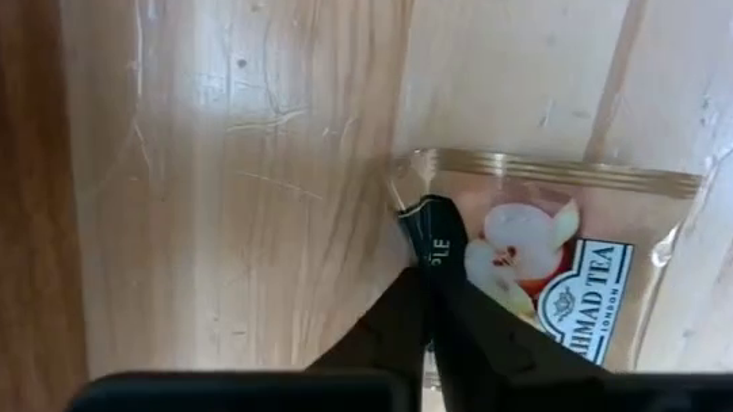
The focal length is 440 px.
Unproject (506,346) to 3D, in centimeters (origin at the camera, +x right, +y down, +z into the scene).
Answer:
(2.1, 2.1, 6.5)

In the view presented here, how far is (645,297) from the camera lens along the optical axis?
9.8 cm

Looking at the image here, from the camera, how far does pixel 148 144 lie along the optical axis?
0.306 ft

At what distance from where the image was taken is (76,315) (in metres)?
0.108

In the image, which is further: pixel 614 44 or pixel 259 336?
pixel 259 336

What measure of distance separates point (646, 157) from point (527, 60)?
0.035m

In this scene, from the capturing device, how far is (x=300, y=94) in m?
0.089

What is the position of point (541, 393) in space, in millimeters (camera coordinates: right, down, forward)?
(19, 21, 47)

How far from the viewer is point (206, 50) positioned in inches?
3.41

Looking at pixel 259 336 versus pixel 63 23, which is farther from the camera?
pixel 259 336

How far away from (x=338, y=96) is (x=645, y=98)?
6.4cm

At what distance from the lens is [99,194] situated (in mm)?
97

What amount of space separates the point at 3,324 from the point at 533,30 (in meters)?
0.135

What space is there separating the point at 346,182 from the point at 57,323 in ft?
0.256

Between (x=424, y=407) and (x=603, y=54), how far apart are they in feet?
0.314

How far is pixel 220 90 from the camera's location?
8.9cm

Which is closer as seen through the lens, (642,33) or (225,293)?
(642,33)

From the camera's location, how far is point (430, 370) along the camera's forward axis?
103mm

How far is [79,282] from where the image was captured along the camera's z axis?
0.343 ft

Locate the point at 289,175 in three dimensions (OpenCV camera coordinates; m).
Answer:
(-0.016, -0.006, 0.095)

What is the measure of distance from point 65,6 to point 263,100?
0.039 meters
